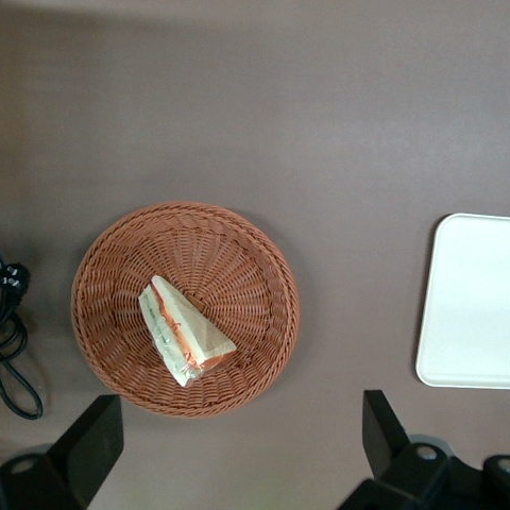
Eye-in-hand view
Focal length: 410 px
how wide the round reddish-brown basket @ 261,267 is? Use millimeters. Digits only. 290
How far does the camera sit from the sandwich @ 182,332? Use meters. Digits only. 0.49
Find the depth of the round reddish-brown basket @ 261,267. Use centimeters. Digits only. 56
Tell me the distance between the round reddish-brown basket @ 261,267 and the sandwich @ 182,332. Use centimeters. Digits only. 14
